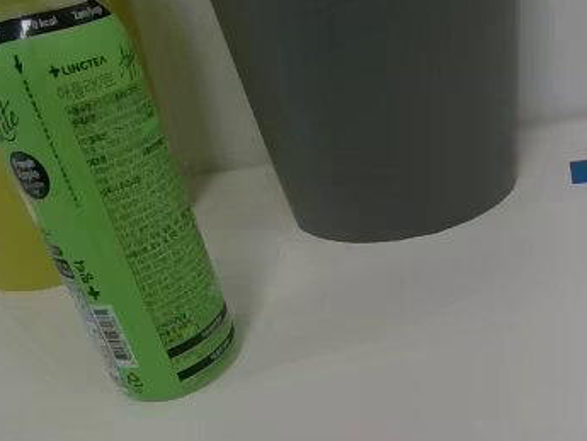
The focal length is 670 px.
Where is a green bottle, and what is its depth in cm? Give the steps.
Location: (65, 94)
Endpoints: (14, 172), (153, 105)
Size in pixels = √((153 - 14)² + (172 - 105)²) = 154 px
Actual size ≈ 5.9 cm
Depth = focal length × actual size / size in pixels = 670 × 5.9 / 154 = 25.7 cm
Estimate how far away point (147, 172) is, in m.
0.267
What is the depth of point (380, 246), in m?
0.405
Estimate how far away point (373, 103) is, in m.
0.358
